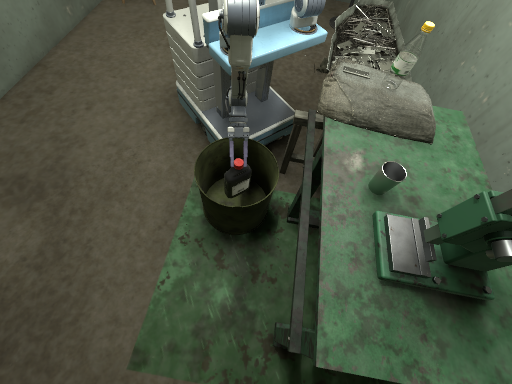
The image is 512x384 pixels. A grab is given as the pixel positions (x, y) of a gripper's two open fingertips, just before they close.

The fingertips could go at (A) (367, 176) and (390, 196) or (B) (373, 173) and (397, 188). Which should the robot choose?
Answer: B

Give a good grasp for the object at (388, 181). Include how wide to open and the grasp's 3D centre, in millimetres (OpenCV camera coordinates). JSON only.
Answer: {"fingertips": [[371, 172], [395, 191]], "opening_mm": 86, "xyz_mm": [387, -32, 718]}

